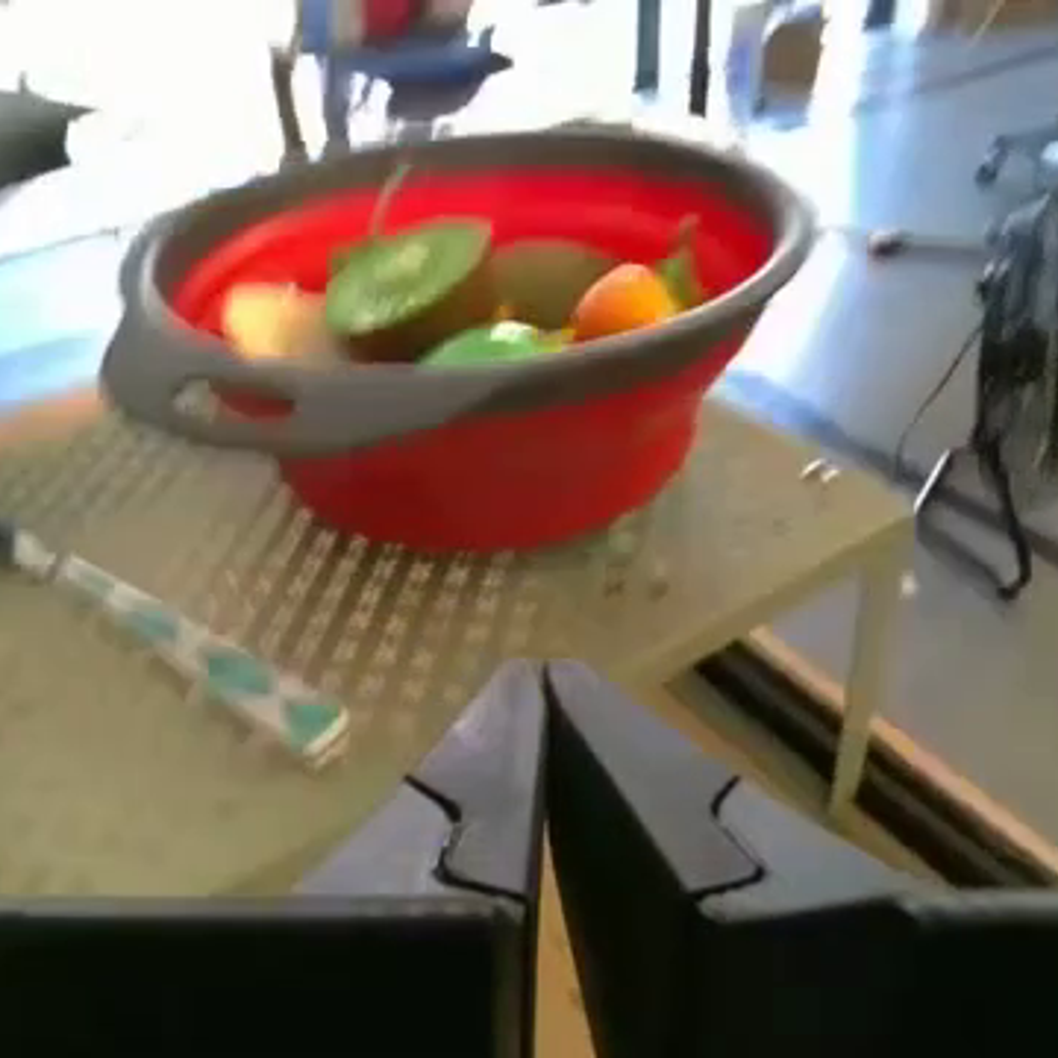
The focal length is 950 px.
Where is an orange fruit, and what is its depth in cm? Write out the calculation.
Pixel: (624, 304)
Opposite edges: (573, 312), (667, 285)
Size in the image = √((667 - 573)² + (312 - 285)²) = 98 px
Actual size ≈ 2.5 cm
Depth = focal length × actual size / size in the image = 950 × 2.5 / 98 = 24.2 cm
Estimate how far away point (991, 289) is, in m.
1.624
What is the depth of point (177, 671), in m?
0.250
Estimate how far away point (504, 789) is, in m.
0.072
